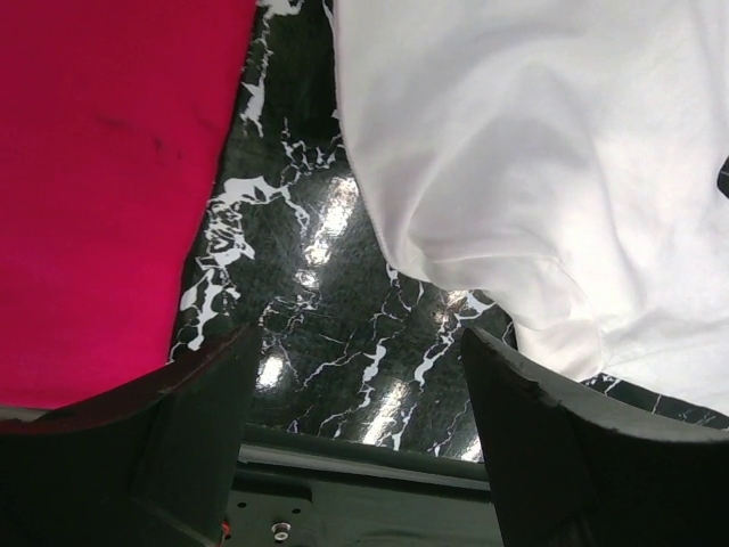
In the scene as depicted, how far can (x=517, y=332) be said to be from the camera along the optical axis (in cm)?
26.8

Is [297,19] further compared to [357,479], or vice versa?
[357,479]

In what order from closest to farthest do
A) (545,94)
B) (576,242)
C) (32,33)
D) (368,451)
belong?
(32,33) → (545,94) → (576,242) → (368,451)

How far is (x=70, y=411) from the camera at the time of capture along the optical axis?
7.3 centimetres

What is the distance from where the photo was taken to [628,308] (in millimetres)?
280

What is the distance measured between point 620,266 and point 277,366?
0.212 m

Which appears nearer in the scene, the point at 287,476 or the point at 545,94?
the point at 545,94

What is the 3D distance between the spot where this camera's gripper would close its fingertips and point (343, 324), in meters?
0.107

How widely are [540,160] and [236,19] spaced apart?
14.4cm

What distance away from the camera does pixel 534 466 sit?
87 mm

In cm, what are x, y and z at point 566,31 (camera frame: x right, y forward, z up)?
(8.8, 19.3, 10.8)

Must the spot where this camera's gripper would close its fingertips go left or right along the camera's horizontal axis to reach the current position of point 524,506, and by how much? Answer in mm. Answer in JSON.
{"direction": "right", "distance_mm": 35}

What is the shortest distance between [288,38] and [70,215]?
0.115m

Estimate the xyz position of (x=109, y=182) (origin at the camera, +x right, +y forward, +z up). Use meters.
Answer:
(-0.103, 0.177, 0.038)

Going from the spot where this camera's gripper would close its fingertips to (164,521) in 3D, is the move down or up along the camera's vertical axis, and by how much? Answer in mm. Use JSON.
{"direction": "down", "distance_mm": 25}

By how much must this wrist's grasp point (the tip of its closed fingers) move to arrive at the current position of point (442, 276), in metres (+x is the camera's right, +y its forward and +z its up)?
(0.038, 0.061, 0.020)

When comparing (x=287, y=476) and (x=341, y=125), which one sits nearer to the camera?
(x=341, y=125)

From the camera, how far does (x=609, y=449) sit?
0.061m

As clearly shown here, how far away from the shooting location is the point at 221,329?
0.244m

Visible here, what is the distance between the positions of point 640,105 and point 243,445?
301mm

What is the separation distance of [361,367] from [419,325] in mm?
45

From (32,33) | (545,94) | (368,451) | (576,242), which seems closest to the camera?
(32,33)

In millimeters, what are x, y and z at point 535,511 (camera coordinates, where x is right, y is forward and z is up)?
(33, 86, -46)

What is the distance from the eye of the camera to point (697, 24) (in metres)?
0.200

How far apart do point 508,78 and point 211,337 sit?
0.200 meters

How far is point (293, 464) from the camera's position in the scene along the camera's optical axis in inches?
12.26

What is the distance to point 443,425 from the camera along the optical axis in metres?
0.315
